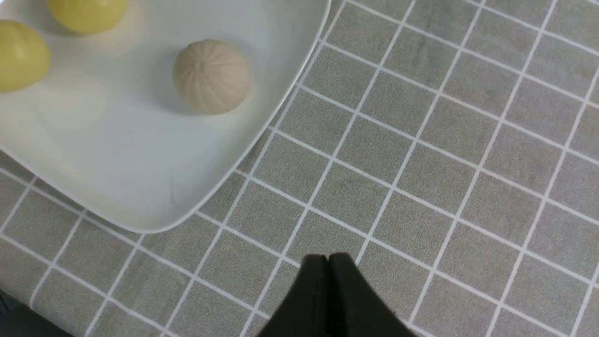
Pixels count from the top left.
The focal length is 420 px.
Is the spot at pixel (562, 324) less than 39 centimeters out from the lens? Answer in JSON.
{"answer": true}
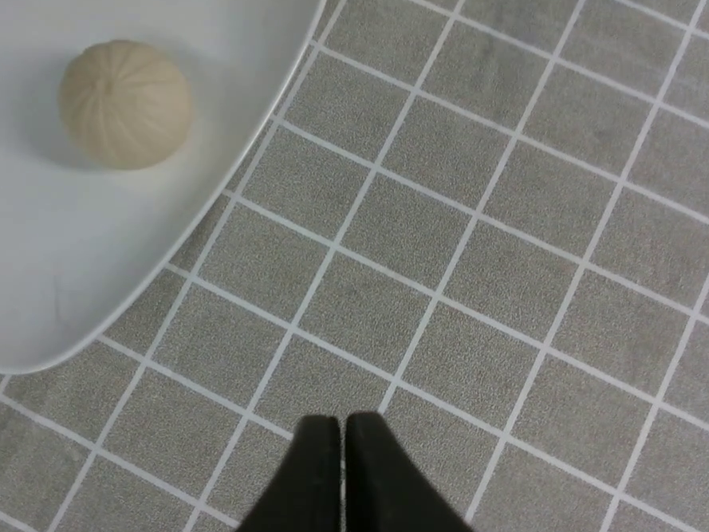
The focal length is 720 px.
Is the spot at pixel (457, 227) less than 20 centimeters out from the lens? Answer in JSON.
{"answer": false}
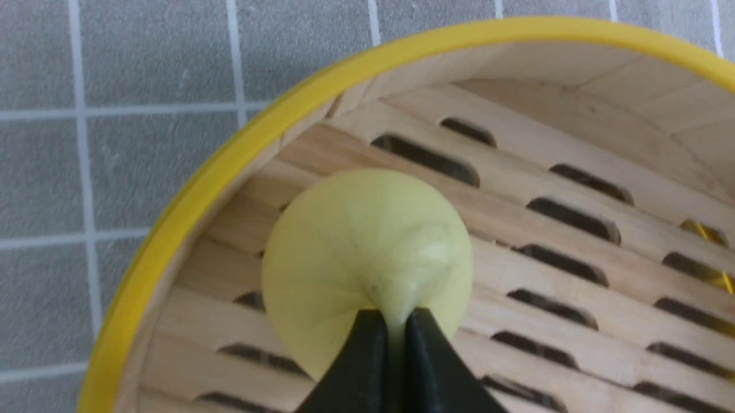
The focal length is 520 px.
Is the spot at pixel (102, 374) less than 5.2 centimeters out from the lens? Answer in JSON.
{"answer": false}
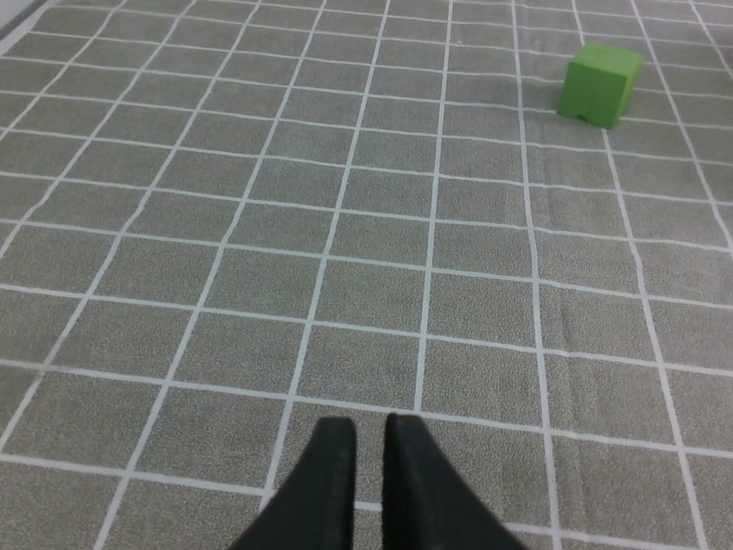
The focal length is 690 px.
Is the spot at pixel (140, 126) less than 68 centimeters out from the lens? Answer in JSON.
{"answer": true}
